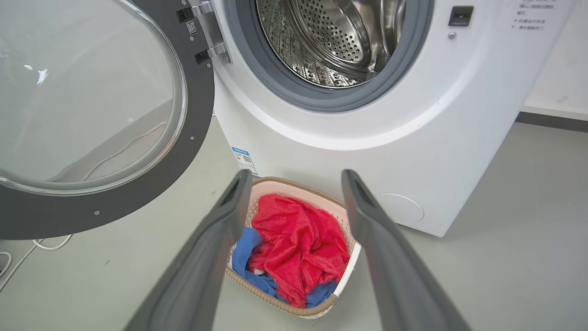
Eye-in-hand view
Q: does the camera sit more than 30 inches from point (337, 126)
Return a boolean.
A: False
Q: does the camera sit more than 30 inches from point (431, 103)
Return a boolean.
A: False
Q: does the camera sit more than 20 inches from the drum seen at (330, 41)
Return a boolean.
A: True
Q: does the camera sit more than 10 inches from point (63, 272)
Return a boolean.
A: True
Q: does the camera sit more than 20 inches from point (116, 79)
Return a boolean.
A: False
